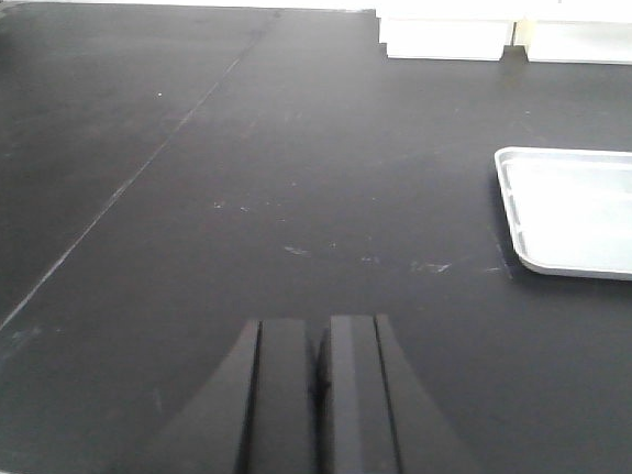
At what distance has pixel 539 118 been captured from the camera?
509 millimetres

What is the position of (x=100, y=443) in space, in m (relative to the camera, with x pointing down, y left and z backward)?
(0.097, 0.101, -0.261)

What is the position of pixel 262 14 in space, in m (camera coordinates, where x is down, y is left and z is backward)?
(-0.346, 0.084, -0.835)

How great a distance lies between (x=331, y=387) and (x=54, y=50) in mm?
792

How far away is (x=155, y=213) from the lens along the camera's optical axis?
1.342ft

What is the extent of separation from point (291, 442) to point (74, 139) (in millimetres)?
503

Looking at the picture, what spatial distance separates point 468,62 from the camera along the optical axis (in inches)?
25.07

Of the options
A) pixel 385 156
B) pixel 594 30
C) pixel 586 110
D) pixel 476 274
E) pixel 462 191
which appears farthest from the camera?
pixel 594 30

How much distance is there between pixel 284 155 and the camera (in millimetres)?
473

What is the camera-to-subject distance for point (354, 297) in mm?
330

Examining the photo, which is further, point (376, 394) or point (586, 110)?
point (586, 110)

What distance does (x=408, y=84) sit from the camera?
59.2cm

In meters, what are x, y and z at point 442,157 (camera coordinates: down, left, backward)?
(-0.067, -0.107, -0.458)

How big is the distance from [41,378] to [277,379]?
0.811 feet

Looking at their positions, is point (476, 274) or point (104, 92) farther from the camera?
point (104, 92)

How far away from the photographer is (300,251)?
0.367 m

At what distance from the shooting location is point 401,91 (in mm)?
576

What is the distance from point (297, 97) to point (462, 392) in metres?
0.388

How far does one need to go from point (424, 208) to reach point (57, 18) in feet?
2.497

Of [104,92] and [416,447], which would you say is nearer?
[416,447]

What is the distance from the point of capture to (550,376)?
27.9cm

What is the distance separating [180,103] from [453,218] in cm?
33.0

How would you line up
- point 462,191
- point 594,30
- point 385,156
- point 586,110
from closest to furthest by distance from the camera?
1. point 462,191
2. point 385,156
3. point 586,110
4. point 594,30
